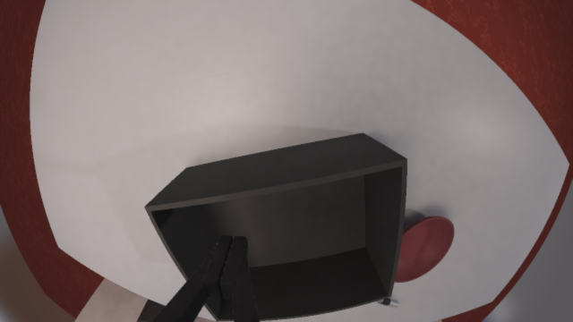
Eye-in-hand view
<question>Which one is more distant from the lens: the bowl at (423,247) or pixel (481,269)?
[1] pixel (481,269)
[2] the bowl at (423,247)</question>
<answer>[1]</answer>
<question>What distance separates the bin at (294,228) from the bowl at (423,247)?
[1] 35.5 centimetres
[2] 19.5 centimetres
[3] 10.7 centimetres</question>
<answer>[2]</answer>
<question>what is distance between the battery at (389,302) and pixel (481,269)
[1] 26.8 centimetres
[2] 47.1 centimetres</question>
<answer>[1]</answer>
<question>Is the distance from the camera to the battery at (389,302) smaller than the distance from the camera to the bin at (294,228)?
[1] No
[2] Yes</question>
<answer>[1]</answer>
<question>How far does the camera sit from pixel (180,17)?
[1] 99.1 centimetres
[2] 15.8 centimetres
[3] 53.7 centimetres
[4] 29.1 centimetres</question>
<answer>[2]</answer>
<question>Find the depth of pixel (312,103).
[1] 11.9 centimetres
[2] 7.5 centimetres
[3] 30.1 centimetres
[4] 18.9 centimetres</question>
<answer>[4]</answer>
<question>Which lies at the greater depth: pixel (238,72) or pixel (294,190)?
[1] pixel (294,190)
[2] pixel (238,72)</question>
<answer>[1]</answer>
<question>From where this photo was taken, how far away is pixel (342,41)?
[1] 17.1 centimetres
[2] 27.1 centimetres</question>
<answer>[1]</answer>
